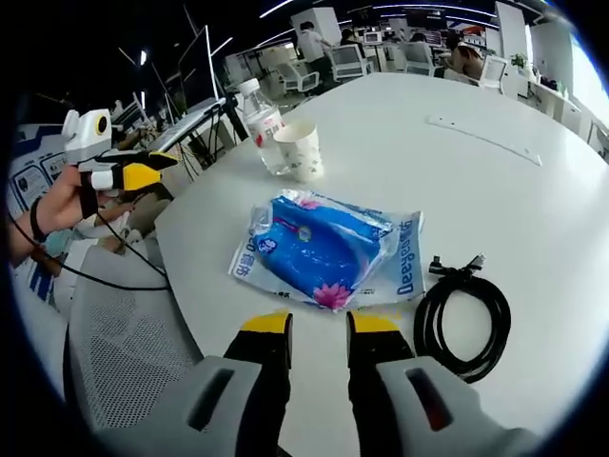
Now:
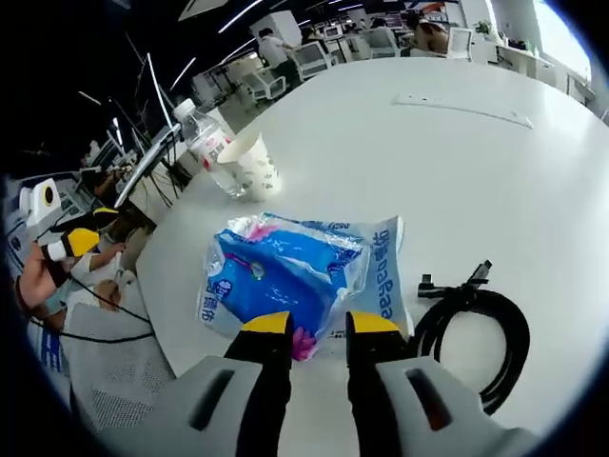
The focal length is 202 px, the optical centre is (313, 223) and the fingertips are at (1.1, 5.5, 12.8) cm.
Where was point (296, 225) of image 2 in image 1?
[338, 204]
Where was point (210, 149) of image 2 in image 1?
[267, 127]
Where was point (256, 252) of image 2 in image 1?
[309, 218]
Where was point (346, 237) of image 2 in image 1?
[380, 220]
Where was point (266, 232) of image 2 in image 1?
[313, 206]
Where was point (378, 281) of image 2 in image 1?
[402, 254]
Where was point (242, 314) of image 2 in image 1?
[280, 271]
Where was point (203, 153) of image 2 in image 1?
[259, 130]
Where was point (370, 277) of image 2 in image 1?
[398, 249]
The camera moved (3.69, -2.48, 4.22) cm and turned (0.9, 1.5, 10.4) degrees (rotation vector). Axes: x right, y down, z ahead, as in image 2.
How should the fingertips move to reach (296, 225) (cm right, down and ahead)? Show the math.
Same point in image 1: (338, 204)
Lens distortion: small
Without the rotation = (338, 204) rotated by (-0.9, -1.5, -10.4) degrees = (329, 204)
Shift in x = 329 - 296 = 33 px
Pixels from centre = 329 - 313 = 16 px
Depth = (focal length · move right - pixels from centre · move ahead) / shift = (202 · 3.69 - 16 · 4.22) / 33 = (745.38 - 67.52) / 33 = 677.86 / 33 = 20.5 cm
Right of the camera = (x - centre x) · depth / focal length = (296 - 313) · 20.5 / 202 = -1.7 cm
Down from the camera = (y - centre y) · depth / focal length = (225 - 223) · 20.5 / 202 = 0.2 cm
Offset = (right, down, depth) - fingertips = (-1.7, 0.2, 20.5) - (1.1, 5.5, 12.8) = (-2.8, -5.3, 7.7) cm
Between the fingers? no
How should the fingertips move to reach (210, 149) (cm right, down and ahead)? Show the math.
Same point in image 1: (267, 127)
Lens distortion: too large to triangulate
Depth by eye ≈ 23.6 cm
Right of the camera ≈ -14.0 cm
Down from the camera ≈ -10.1 cm
Offset = (right, down, depth) - fingertips = (-14.0, -10.1, 23.6) - (1.1, 5.5, 12.8) = (-15.1, -15.6, 10.8) cm
Between the fingers? no
